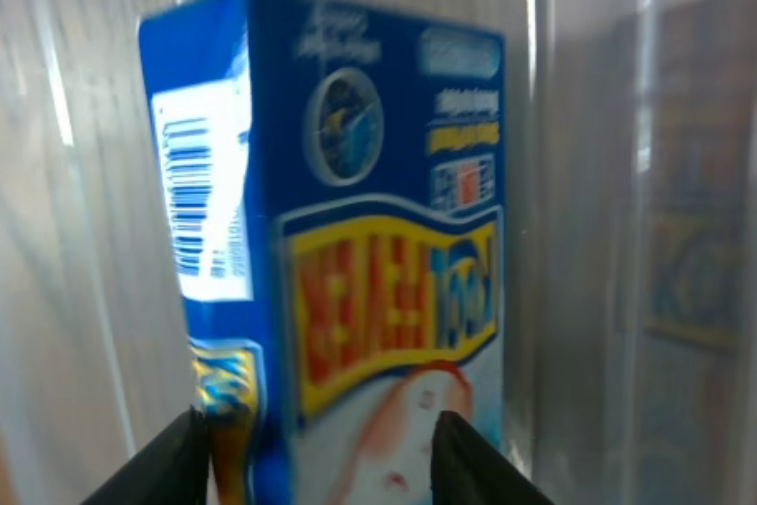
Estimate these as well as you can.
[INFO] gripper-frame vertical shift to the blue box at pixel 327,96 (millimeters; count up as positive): +60
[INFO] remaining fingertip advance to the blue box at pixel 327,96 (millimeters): 11
